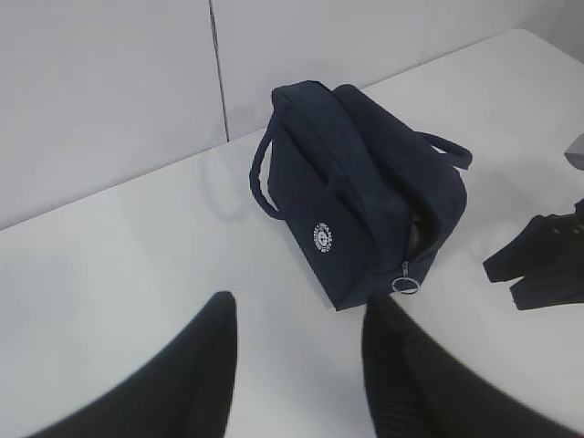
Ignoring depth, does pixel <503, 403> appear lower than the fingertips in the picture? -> yes
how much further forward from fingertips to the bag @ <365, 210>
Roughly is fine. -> 11 in
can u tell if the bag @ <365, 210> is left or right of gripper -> right
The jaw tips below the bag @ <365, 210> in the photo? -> yes
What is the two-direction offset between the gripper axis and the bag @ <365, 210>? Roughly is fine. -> right 2 in and down 3 in
